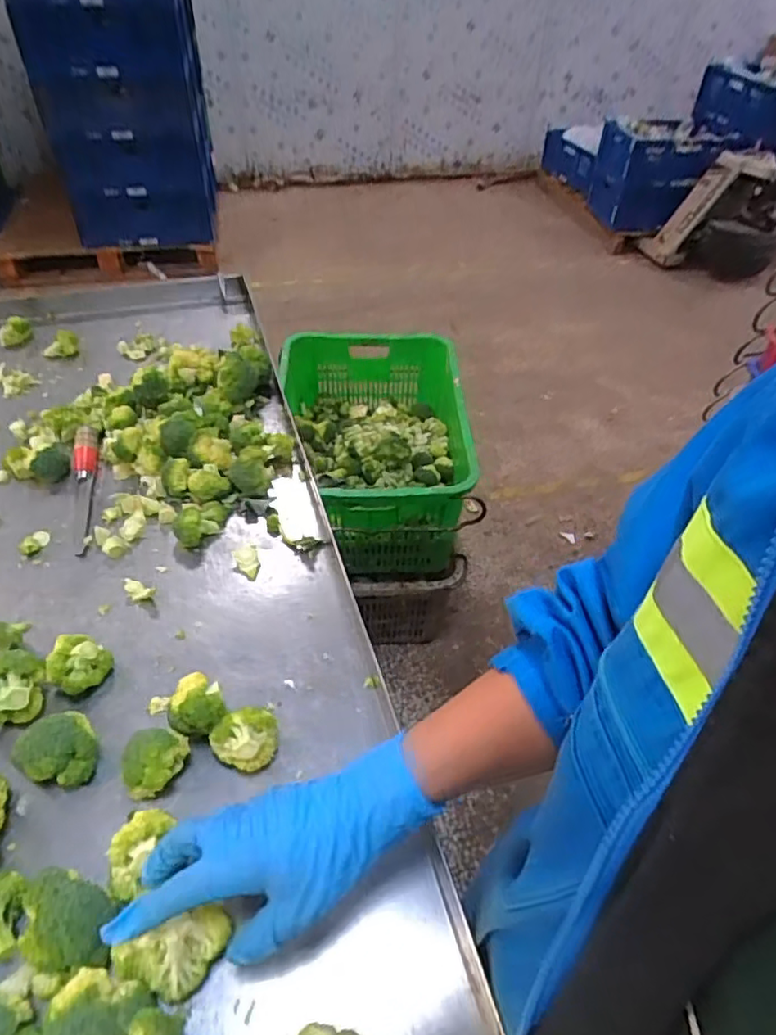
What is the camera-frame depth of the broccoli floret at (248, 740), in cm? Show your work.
Opposite edges: (208, 740), (279, 740)
Real size across the view ≈ 5.7 cm
Apparent size = 279 − 208 = 71 px
Focal length ≈ 610 px
Distance from the camera = focal length × real size / apparent size = 610 × 5.7 / 71 = 49.0 cm
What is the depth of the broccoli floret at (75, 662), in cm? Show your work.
Opposite edges: (45, 665), (114, 665)
Real size across the view ≈ 6.1 cm
Apparent size = 114 − 45 = 69 px
Distance from the camera = focal length × real size / apparent size = 610 × 6.1 / 69 = 53.9 cm
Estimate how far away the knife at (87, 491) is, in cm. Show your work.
Opposite edges: (88, 426), (79, 556)
Real size across the view ≈ 15.2 cm
Apparent size = √((88 − 79)² + (556 − 426)²) = 130 px
Distance from the camera = focal length × real size / apparent size = 610 × 15.2 / 130 = 71.3 cm
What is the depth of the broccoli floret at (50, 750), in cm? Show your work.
Opposite edges: (12, 750), (99, 750)
Real size across the view ≈ 6.9 cm
Apparent size = 99 − 12 = 87 px
Distance from the camera = focal length × real size / apparent size = 610 × 6.9 / 87 = 48.4 cm
